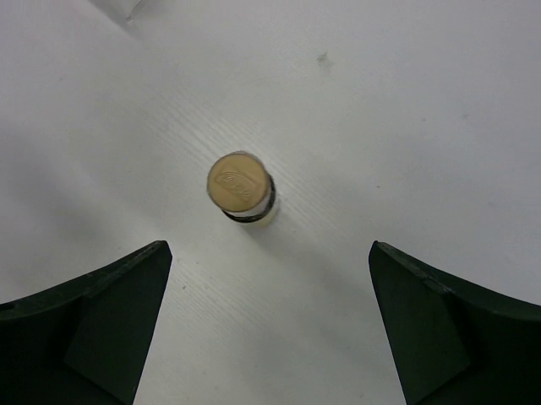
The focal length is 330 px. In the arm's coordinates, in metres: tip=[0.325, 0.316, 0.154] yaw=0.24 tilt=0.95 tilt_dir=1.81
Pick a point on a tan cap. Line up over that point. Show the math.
Tan cap: pixel (237, 180)
Where the gripper would land: (271, 240)
Offset right in the image ≈ -0.013 m
Offset up in the image ≈ 0.029 m
Image right, in the arm's axes = (cos(yaw), sin(yaw)) = (cos(0.24), sin(0.24)) = (0.971, 0.238)
Image up, in the arm's axes = (-sin(yaw), cos(yaw)) = (-0.238, 0.971)
Move = offset right * image right + offset up * image up = -0.013 * (0.971, 0.238) + 0.029 * (-0.238, 0.971) = (-0.020, 0.025) m
Goal = tip + move = (0.325, 0.316) + (-0.020, 0.025) = (0.305, 0.341) m
Length of the move = sqrt((-0.020)^2 + 0.025^2) = 0.032 m
Lined up before moving (within 0.02 m)? 0.032 >= 0.02, so no
